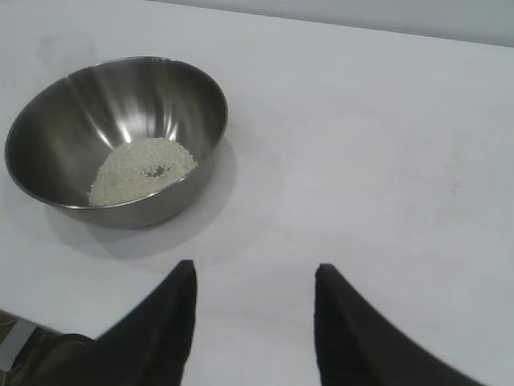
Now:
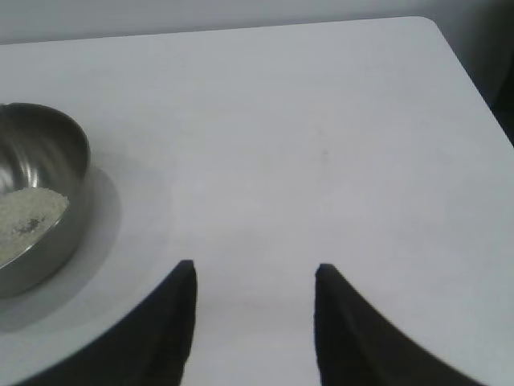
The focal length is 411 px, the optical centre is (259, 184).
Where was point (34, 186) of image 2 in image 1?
[170, 138]
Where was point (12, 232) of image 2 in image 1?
[141, 172]
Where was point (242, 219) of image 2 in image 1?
[345, 228]
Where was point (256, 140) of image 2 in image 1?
[382, 153]
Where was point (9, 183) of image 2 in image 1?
[150, 130]
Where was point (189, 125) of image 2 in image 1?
[319, 120]
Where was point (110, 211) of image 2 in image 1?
[225, 180]
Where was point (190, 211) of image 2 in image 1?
[297, 203]
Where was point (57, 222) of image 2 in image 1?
[182, 178]
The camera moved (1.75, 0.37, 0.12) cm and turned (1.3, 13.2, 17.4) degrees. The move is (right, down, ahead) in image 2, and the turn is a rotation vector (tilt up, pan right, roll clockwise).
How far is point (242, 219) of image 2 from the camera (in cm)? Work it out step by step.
Same point in image 1: (345, 228)
Lens distortion: small
Corrected for the turn = (345, 228) rotated by (-1.3, -13.2, -17.4) degrees = (261, 223)
Parallax in x = 261 − 242 = 19 px
Pixels from centre = 261 − 259 = 2 px
Depth = (focal length × move right − pixels from centre × move ahead) / parallax = (411 × 1.75 − 2 × 0.12) / 19 = (719.25 − 0.24) / 19 = 719.01 / 19 = 37.8 cm
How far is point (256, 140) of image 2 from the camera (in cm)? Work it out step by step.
Same point in image 1: (382, 153)
Lens distortion: small
Corrected for the turn = (382, 153) rotated by (-1.3, -13.2, -17.4) degrees = (272, 143)
Parallax in x = 272 − 256 = 16 px
Pixels from centre = 272 − 259 = 13 px
Depth = (focal length × move right − pixels from centre × move ahead) / parallax = (411 × 1.75 − 13 × 0.12) / 16 = (719.25 − 1.56) / 16 = 717.69 / 16 = 44.9 cm
